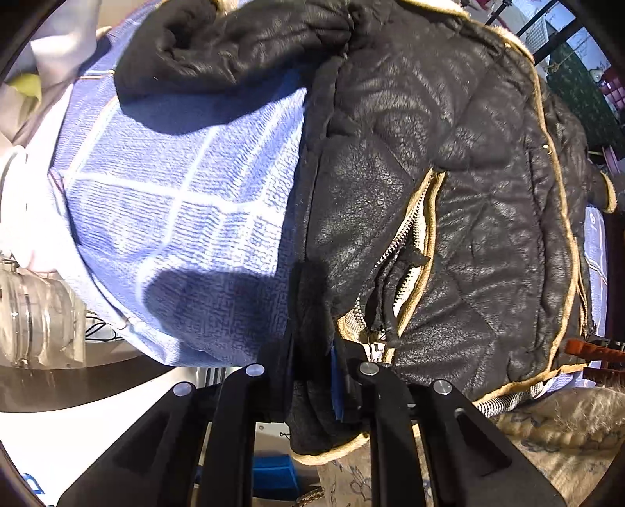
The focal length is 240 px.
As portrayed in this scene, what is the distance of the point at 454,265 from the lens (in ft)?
0.495

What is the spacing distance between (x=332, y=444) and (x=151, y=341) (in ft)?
0.607

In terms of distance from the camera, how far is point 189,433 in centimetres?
5.1

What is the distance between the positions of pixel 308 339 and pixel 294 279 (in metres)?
0.029

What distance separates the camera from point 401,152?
0.125 meters

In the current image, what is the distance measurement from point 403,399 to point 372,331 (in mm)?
72

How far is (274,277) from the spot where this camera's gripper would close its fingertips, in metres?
0.037

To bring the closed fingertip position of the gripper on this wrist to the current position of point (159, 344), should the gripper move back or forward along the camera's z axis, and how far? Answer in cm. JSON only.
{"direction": "forward", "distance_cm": 5.2}

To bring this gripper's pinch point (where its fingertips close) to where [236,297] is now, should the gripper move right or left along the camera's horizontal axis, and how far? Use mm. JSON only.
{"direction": "left", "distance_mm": 46}

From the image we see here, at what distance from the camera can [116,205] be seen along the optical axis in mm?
141

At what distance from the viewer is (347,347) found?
0.290 ft

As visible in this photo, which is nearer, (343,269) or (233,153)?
(343,269)

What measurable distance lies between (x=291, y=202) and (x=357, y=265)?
0.194 ft

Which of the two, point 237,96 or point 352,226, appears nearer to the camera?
point 352,226

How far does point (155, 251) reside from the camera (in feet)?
0.459

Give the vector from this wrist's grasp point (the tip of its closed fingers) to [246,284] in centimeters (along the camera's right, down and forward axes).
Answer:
(-3.9, -2.2, 1.1)

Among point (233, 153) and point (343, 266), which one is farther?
point (233, 153)

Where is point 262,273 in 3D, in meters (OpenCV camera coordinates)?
(-0.030, 0.007, 0.143)

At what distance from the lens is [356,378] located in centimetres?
7.2

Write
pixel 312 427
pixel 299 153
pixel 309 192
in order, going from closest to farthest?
pixel 312 427, pixel 309 192, pixel 299 153

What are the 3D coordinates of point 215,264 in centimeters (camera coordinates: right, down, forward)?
(-5.9, 0.1, 14.0)

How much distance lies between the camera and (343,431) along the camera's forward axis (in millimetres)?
89

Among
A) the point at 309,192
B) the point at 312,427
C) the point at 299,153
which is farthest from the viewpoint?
the point at 299,153

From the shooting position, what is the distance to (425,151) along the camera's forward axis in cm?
12.7

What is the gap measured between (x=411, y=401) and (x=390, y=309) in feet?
0.224

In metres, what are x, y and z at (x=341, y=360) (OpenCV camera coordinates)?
(0.010, 0.035, 0.081)

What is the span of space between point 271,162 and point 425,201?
105 mm
